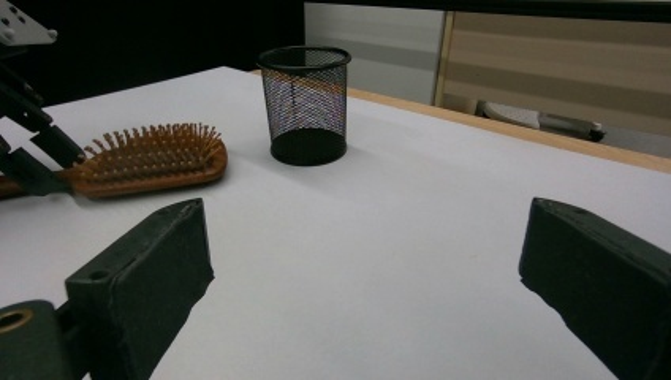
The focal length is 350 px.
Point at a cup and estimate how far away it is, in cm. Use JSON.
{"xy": [304, 70], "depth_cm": 28.8}
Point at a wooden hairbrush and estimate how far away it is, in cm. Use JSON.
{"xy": [152, 159], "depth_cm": 30.5}
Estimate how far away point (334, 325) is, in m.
0.188
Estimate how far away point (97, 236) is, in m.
0.254
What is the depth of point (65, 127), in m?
0.434
